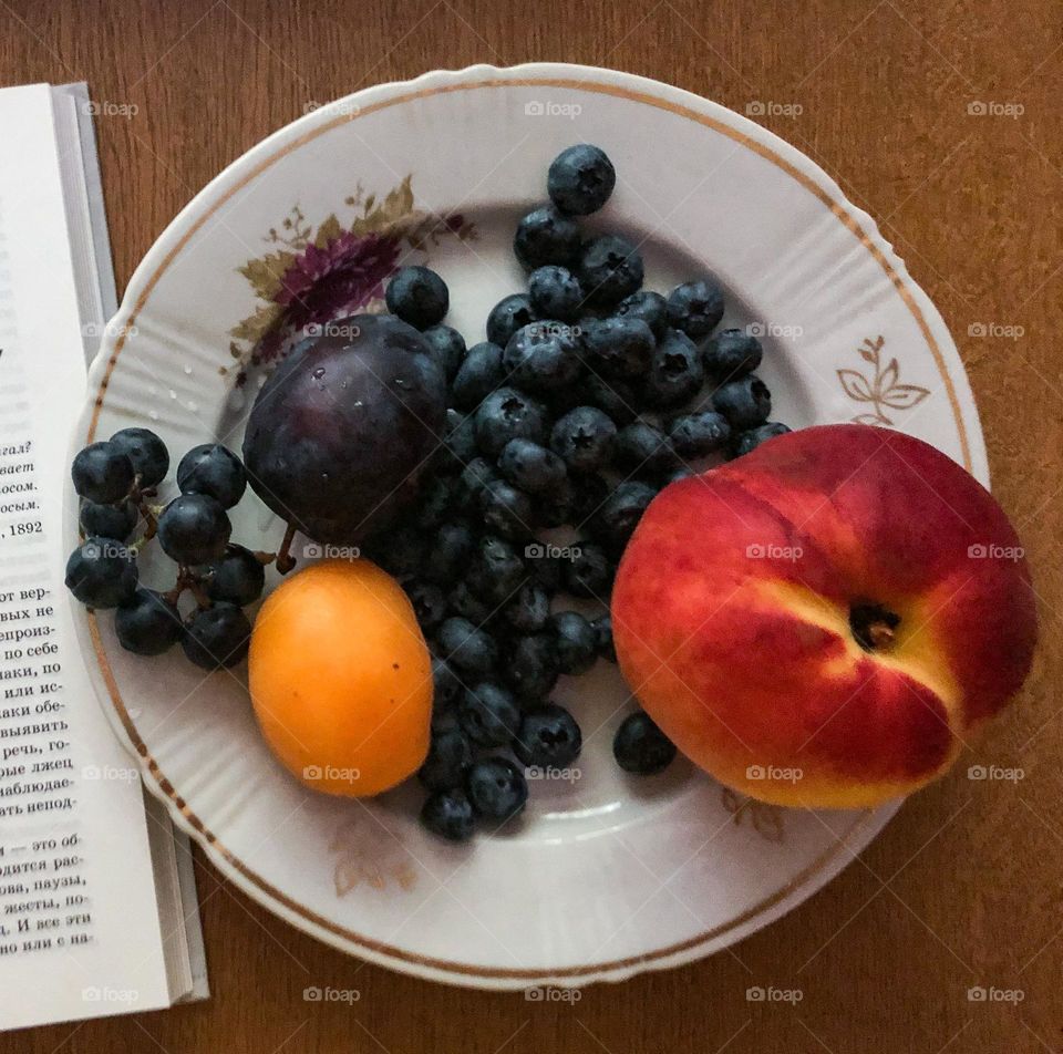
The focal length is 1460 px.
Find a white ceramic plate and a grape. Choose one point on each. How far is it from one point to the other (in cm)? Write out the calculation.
White ceramic plate: at (486, 177), depth ~ 32.0 cm
Grape: at (102, 572), depth ~ 29.7 cm
Difference across the image ~ 11.5 cm
Depth difference = 32.0 - 29.7 = 2.3 cm
Distance = sqrt(difference across the image**2 + depth difference**2) = sqrt(11.5**2 + 2.3**2) = 11.7 cm
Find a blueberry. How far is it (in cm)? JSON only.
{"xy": [543, 357], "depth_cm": 30.4}
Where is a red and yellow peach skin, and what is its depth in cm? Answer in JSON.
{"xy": [825, 615], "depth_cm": 27.8}
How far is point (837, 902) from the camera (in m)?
0.334
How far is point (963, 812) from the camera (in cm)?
33.5
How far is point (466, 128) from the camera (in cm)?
31.7
